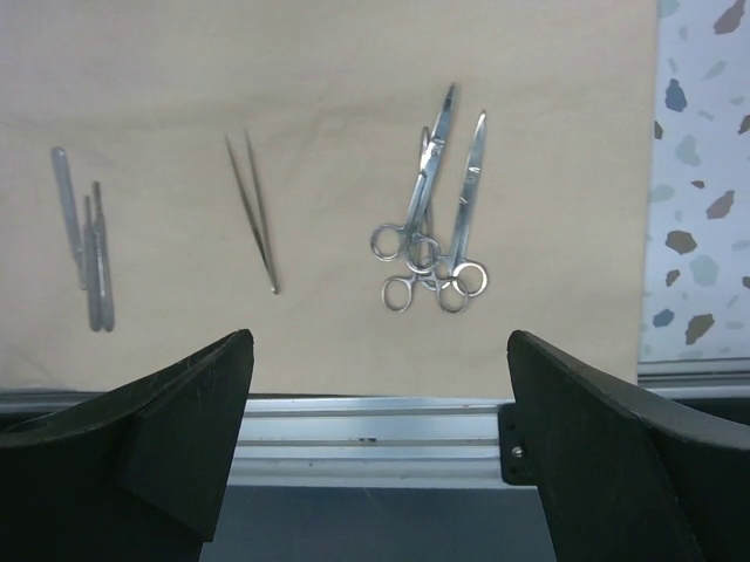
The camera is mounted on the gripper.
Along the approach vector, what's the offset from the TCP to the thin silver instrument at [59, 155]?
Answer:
~258 mm
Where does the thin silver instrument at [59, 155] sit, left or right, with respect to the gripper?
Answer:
Left
